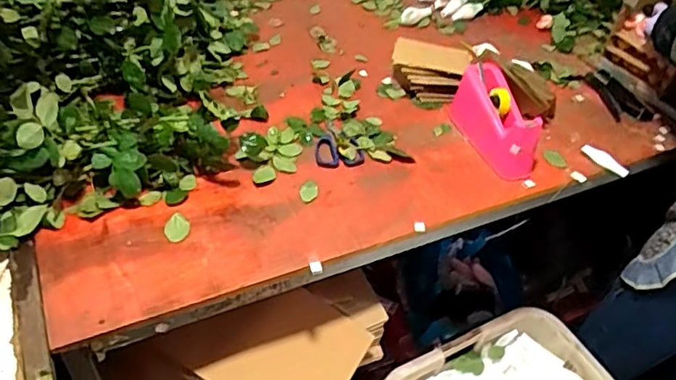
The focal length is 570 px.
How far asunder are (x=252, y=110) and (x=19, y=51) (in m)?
0.365

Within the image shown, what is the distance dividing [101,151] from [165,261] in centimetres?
19.3

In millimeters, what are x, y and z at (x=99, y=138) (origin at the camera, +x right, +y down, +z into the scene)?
(-344, -75, 819)

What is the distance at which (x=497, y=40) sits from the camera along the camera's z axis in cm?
126.7

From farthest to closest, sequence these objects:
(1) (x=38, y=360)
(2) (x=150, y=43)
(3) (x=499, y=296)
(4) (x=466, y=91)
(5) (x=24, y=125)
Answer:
(3) (x=499, y=296) → (4) (x=466, y=91) → (2) (x=150, y=43) → (5) (x=24, y=125) → (1) (x=38, y=360)

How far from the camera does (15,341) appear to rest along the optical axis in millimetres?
661

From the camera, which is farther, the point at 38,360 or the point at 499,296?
the point at 499,296

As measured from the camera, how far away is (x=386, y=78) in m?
1.104

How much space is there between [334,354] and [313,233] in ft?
0.688

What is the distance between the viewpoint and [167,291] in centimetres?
73.2

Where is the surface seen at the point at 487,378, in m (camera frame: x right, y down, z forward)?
(0.327, 0.413, 1.245)

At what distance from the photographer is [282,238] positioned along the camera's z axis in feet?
2.677

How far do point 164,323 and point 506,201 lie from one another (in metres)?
0.552

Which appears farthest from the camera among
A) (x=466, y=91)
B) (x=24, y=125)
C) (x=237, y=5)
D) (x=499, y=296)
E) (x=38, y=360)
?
(x=499, y=296)

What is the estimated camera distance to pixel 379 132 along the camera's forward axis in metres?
0.997

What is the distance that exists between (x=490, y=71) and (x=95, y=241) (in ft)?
2.300

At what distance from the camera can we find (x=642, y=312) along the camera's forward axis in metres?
1.210

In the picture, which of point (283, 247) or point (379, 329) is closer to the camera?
point (283, 247)

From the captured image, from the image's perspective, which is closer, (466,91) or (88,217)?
(88,217)

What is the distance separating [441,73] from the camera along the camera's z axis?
105.3 cm

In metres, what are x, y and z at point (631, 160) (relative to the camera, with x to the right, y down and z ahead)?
(0.519, -0.052, 1.004)

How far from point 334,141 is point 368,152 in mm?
62

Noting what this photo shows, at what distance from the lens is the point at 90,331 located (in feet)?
2.254
